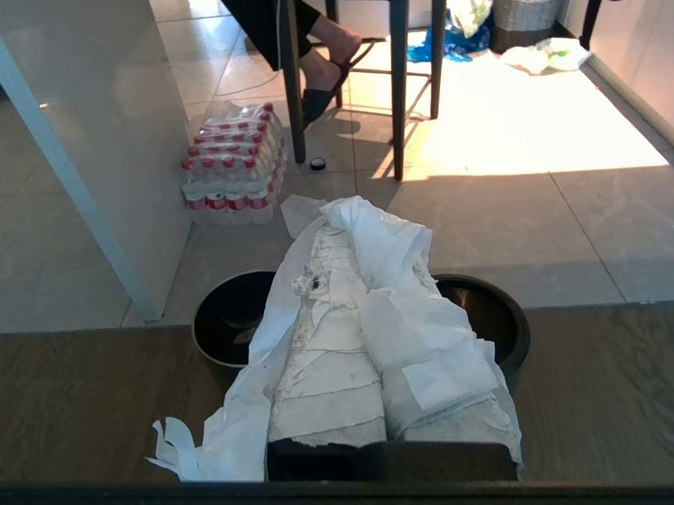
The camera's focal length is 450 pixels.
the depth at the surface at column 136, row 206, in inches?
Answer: 40.1 in
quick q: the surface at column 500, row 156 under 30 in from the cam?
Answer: no
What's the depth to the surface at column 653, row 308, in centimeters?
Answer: 104.9 cm
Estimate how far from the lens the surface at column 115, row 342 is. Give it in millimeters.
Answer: 1076 mm
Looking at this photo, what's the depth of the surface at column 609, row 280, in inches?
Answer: 43.7 in
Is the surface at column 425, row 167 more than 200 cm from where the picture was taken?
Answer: no
